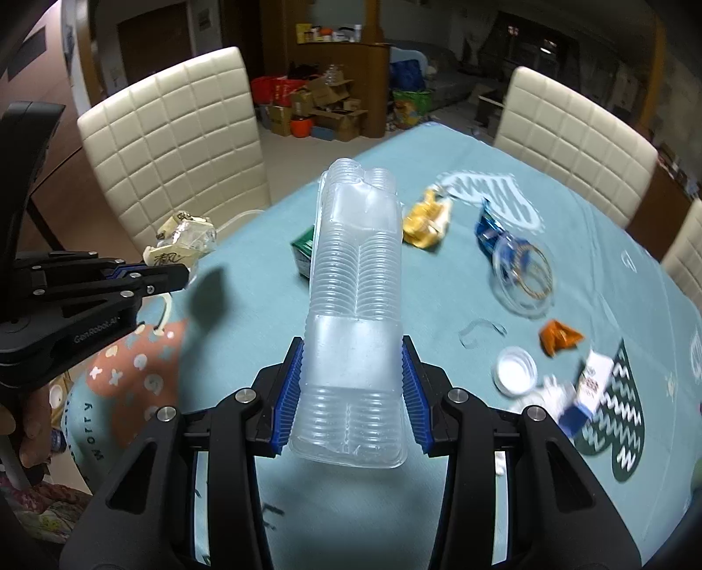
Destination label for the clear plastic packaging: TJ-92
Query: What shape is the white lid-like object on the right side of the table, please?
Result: It is round, like a short disc.
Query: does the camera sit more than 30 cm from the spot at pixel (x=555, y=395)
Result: No
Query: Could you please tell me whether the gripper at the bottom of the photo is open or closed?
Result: Partly open, around a clear plastic item.
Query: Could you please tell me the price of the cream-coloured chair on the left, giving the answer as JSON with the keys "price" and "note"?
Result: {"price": null, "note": "The price can't be told from the photo."}
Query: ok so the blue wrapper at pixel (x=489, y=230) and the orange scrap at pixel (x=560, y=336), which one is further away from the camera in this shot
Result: The blue wrapper.
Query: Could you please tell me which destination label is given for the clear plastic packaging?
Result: The destination label given for the clear plastic packaging is TJ-92.
